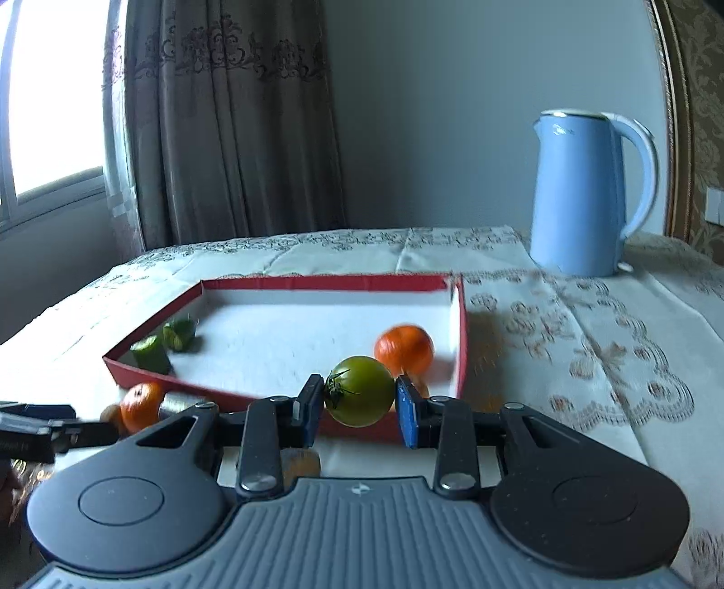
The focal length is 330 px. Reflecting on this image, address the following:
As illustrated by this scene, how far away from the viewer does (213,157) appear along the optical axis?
89.7 cm

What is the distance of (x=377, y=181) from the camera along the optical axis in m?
1.26

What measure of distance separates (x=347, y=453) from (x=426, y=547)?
163 millimetres

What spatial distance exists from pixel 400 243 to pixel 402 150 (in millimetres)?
742

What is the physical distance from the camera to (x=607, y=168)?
0.33 meters

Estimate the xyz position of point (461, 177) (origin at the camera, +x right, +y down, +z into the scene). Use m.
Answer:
(0.355, -0.428, 1.082)

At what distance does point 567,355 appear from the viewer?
248 millimetres

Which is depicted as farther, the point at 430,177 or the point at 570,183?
the point at 430,177

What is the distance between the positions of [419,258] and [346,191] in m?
0.96

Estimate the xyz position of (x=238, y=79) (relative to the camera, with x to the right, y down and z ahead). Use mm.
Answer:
(-383, -707, 865)

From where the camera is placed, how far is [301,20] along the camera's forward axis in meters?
1.01

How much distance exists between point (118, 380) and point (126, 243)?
2.491 feet

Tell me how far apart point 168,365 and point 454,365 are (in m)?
0.26

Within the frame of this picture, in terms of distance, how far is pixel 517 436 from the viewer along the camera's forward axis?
0.07 m

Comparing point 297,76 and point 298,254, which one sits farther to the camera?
point 297,76

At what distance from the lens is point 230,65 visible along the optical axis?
0.83m

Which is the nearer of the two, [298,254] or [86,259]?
[298,254]

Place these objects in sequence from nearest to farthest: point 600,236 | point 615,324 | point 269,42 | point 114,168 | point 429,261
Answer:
point 615,324 → point 600,236 → point 429,261 → point 114,168 → point 269,42

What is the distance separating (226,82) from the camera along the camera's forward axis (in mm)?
842

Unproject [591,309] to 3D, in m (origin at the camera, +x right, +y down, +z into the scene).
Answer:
(0.255, 0.008, 0.308)

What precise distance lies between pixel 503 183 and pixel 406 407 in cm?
110.3

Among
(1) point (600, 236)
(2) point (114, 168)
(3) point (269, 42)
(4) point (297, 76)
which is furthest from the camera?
(4) point (297, 76)

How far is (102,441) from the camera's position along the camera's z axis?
0.524ft
